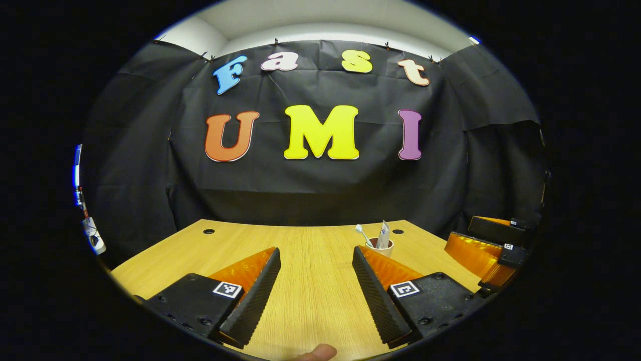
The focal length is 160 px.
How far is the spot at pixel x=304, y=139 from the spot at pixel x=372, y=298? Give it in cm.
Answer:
It comes to 60.1 centimetres.
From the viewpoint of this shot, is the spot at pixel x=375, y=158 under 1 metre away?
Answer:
yes
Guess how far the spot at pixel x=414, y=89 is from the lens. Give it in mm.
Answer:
Depth: 563 millimetres.
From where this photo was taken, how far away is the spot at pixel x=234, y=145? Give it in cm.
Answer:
It's roughly 57.7 centimetres from the lens.
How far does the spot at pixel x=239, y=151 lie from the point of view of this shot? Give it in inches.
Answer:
Roughly 22.9 inches from the viewpoint.
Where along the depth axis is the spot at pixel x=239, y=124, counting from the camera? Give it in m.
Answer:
Approximately 0.572 metres.
